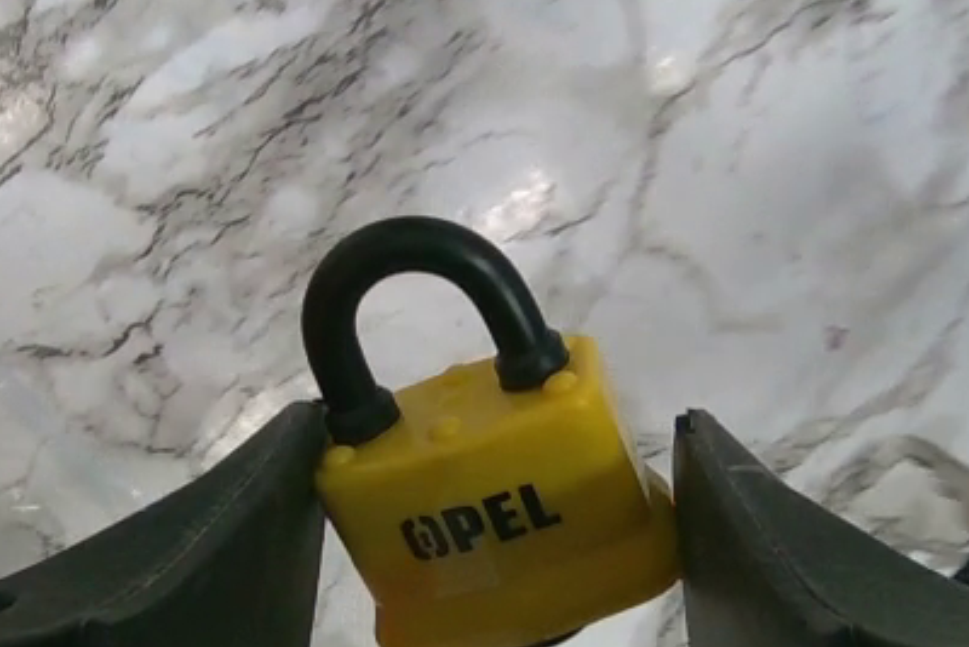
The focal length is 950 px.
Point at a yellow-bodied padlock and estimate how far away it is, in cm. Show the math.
Location: (495, 505)
Opposite edges: (387, 221), (552, 641)
Size in pixels = √((552 − 387)² + (641 − 221)²) = 451 px
Actual size ≈ 6.4 cm
Depth = focal length × actual size / size in pixels = 950 × 6.4 / 451 = 13.5 cm
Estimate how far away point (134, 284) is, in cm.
21.0
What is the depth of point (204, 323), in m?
0.217
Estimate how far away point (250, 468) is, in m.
0.113
